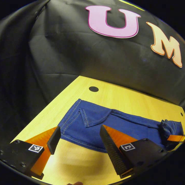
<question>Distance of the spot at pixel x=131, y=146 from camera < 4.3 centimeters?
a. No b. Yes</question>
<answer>a.</answer>
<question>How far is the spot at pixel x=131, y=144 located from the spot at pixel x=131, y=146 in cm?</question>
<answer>0.5 centimeters</answer>
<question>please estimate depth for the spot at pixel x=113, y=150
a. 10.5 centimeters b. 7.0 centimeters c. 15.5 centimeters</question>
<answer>b.</answer>
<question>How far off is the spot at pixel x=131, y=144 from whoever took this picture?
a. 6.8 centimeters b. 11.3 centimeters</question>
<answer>a.</answer>
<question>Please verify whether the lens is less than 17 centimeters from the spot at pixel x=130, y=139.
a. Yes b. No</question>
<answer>a.</answer>
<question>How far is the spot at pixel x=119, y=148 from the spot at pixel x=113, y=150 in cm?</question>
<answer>0.8 centimeters</answer>
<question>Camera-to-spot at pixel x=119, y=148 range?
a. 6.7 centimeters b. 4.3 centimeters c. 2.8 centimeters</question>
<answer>a.</answer>
